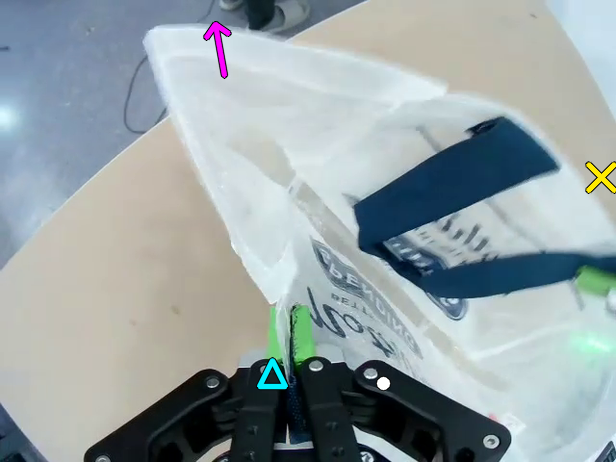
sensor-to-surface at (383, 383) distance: 3.8 inches
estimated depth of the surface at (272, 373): 4.0 inches
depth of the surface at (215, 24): 47.1 inches
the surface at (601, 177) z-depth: 18.1 inches
